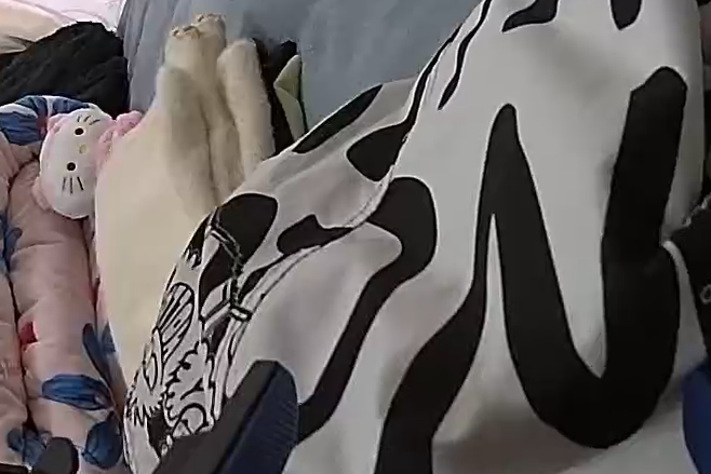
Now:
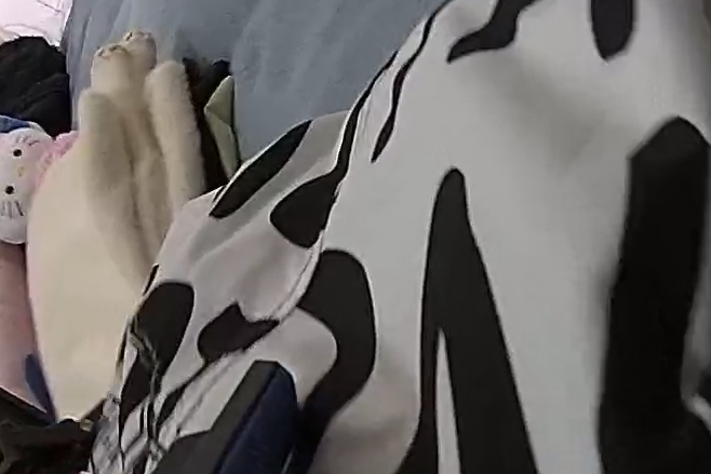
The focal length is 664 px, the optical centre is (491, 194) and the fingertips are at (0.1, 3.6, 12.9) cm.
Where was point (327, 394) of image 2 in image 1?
[391, 275]
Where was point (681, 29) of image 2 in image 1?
[674, 6]
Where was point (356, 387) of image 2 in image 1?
[416, 270]
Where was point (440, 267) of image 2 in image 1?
[494, 172]
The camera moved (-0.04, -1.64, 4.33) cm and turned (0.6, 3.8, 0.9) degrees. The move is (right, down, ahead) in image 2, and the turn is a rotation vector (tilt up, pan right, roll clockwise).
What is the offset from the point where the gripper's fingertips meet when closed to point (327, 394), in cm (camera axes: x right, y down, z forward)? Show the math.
Match in image 1: (391, 275)
Lens distortion: too large to triangulate
Estimated depth ≈ 11.6 cm
Right of the camera ≈ -3.0 cm
Down from the camera ≈ 3.7 cm
Offset = (right, down, depth) − fingertips = (-3.0, 3.7, 11.6) − (0.1, 3.6, 12.9) = (-3.1, 0.1, -1.3) cm
If I closed now, would that point be between the fingertips? maybe
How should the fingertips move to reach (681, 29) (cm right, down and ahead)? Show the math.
Match in image 1: (674, 6)
Lens distortion: large, but it has little effect on this depth
Without the rotation = (674, 6) rotated by (-0.6, -3.8, -0.9) degrees = (624, 14)
Disparity in x = 624 − 681 = -57 px
Pixels from centre = 624 − 491 = 133 px
Depth = (focal length × move right − pixels from centre × move ahead) / disparity = (664 × (-0.04) − 133 × 4.33) / (-57) = (-26.56 − 575.89) / (-57) = -602.45 / (-57) = 10.6 cm
Right of the camera ≈ 3.2 cm
Down from the camera ≈ -2.8 cm
Offset = (right, down, depth) − fingertips = (3.2, -2.8, 10.6) − (0.1, 3.6, 12.9) = (3.1, -6.4, -2.3) cm
If I closed now, would that point be between the fingertips? no
